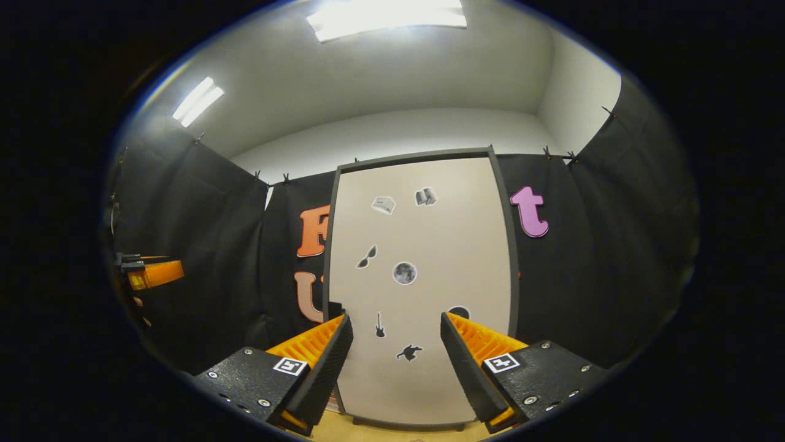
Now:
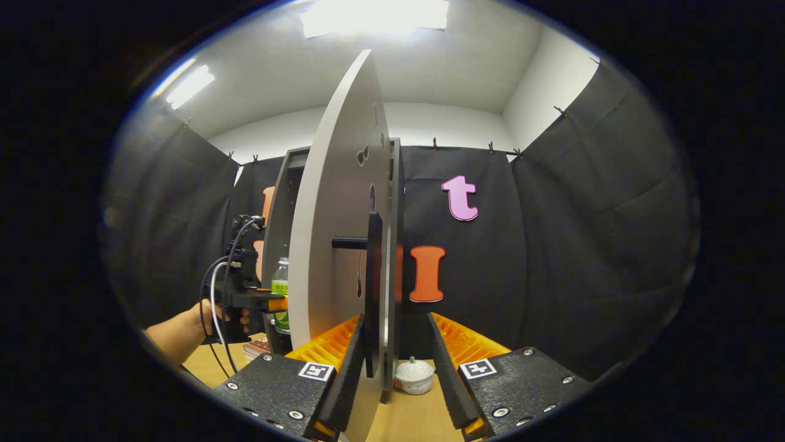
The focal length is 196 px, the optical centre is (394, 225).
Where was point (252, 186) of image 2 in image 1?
[287, 209]
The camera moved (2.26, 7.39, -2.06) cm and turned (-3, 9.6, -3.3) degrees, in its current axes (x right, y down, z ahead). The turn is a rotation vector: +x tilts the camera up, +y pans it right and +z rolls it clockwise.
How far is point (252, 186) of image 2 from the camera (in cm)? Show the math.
Match in image 1: (287, 209)
Lens distortion: too large to triangulate
Estimated depth ~ 81.3 cm
